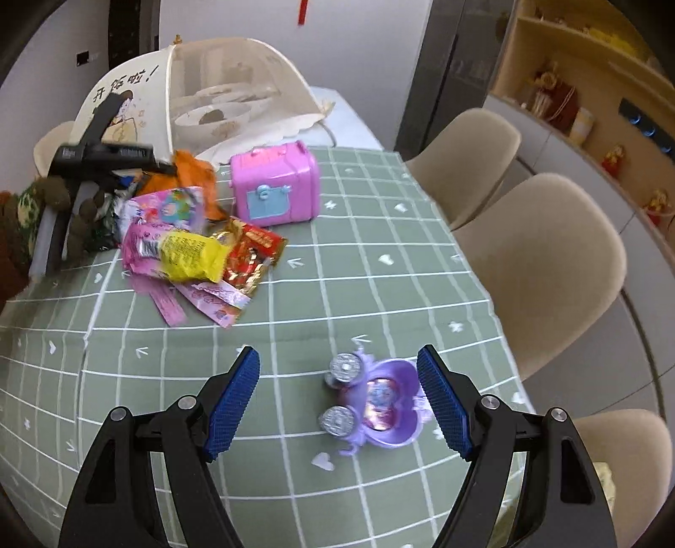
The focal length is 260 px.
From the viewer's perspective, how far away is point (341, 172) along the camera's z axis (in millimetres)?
386

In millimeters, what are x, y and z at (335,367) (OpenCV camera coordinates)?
(-2, 51, 154)

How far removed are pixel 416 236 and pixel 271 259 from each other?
0.601 ft

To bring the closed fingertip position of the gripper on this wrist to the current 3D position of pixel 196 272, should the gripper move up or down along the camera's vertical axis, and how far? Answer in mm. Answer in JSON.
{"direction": "up", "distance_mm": 47}

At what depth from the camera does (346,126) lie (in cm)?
53.4

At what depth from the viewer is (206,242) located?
0.207m

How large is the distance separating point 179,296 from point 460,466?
294 millimetres

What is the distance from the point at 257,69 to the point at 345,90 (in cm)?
135.3

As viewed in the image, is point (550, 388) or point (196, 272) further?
point (550, 388)

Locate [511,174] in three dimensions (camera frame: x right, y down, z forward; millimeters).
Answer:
(662, -420, 767)

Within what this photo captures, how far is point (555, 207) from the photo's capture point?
438mm

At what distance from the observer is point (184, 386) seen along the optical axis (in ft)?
0.559

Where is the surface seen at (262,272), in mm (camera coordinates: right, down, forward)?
(-68, -11, 228)

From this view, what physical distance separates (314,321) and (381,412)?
0.319 feet

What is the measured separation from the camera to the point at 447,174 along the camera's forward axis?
877mm

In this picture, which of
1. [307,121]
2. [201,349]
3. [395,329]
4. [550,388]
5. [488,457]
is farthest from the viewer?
[550,388]

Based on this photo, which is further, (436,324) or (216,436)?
(436,324)

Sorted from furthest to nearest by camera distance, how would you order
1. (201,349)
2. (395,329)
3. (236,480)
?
1. (395,329)
2. (201,349)
3. (236,480)

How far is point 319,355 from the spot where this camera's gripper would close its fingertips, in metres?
0.082

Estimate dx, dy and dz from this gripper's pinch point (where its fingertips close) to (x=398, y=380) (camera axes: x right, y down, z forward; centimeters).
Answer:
(4.1, 3.1, 4.2)

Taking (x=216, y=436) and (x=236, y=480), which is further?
(x=236, y=480)

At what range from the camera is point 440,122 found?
3.986 ft

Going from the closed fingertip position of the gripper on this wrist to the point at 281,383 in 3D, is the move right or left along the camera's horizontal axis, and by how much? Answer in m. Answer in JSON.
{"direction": "left", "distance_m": 0.045}

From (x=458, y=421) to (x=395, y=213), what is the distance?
0.305 m

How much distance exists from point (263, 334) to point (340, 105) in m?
0.754

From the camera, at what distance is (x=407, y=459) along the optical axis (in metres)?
0.162

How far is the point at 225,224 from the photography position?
0.868ft
